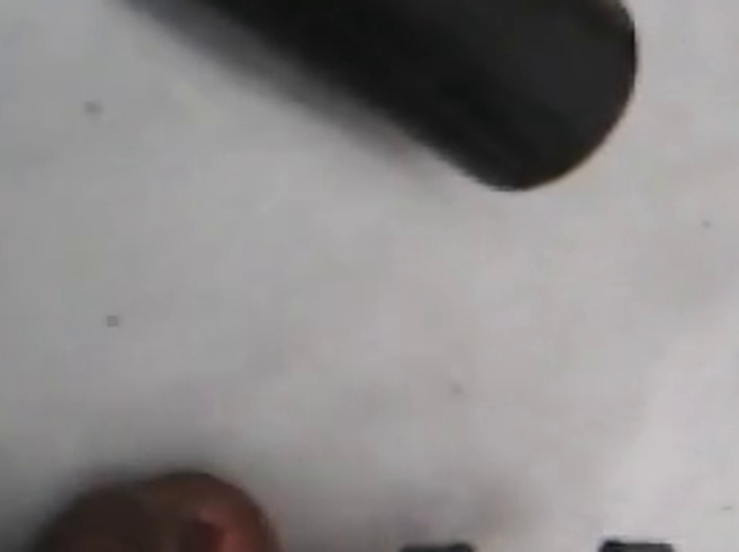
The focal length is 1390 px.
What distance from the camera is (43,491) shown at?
0.347 ft

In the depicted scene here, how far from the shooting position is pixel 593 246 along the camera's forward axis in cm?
12.7

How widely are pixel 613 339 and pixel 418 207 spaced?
3.2cm

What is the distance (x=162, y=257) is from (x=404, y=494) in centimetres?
3.8

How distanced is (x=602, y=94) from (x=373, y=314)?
3.0 centimetres

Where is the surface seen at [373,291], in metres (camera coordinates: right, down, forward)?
(0.000, 0.001, 0.115)

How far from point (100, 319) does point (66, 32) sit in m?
0.022

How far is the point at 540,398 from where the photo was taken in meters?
0.133

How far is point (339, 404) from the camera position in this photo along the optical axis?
0.119 m

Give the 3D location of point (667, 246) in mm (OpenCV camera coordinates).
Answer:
(29, -3, 133)

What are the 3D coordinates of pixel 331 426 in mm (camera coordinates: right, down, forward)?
(-3, 13, 119)

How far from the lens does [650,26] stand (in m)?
0.119

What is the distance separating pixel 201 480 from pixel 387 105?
34 millimetres

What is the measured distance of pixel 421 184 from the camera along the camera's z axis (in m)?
0.112

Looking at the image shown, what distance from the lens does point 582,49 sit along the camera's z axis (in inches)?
3.70

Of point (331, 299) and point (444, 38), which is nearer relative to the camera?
point (444, 38)

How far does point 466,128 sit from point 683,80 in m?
0.037

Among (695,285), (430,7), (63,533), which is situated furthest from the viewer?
(695,285)

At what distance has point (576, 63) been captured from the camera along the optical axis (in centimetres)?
9.4

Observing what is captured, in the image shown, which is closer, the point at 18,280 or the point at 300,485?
the point at 18,280

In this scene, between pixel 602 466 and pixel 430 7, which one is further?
pixel 602 466

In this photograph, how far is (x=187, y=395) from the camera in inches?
4.30

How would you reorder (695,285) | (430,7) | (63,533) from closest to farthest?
(430,7)
(63,533)
(695,285)
